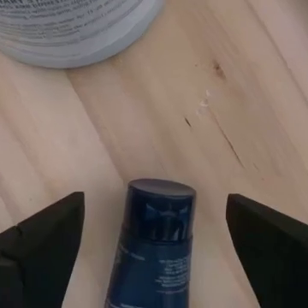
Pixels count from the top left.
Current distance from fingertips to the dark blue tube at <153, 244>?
Approximately 1.6 centimetres.
